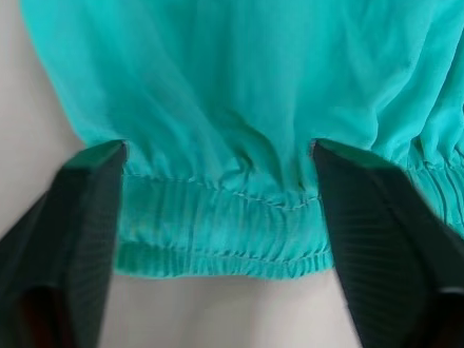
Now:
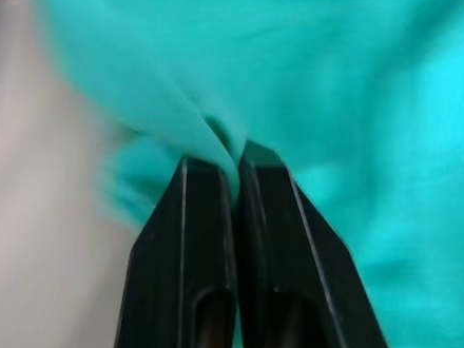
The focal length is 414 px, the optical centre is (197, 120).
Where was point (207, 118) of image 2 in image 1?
moved
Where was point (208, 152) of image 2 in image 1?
moved
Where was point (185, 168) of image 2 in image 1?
on the gripper
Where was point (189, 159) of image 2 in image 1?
on the gripper
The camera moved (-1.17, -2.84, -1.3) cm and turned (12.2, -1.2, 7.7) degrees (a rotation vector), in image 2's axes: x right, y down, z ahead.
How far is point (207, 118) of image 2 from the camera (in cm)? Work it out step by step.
Match in image 1: it moved, so can't triangulate
Depth by eye ≈ 8.7 cm
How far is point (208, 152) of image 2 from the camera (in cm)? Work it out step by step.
Match in image 1: it moved, so can't triangulate
Depth by eye ≈ 8.0 cm
